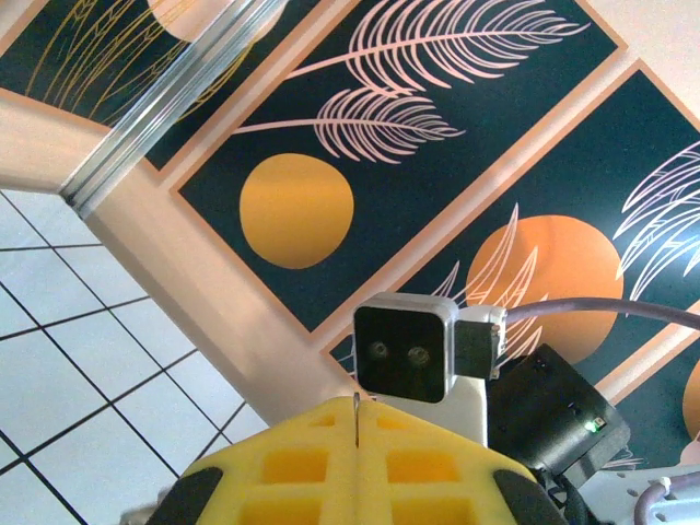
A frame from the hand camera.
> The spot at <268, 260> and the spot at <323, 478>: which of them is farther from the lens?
The spot at <268, 260> is further.
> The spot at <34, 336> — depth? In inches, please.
The camera is 15.8 inches from the spot at <34, 336>.
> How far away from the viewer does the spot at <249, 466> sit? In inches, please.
Roughly 2.6 inches from the viewpoint.
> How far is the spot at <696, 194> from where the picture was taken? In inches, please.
The camera is 24.0 inches from the spot at <696, 194>.
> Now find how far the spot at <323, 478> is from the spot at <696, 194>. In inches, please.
Roughly 29.6 inches in a straight line.
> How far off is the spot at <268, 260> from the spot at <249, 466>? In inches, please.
Approximately 24.6 inches.
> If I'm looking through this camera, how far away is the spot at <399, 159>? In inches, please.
The depth is 25.5 inches.
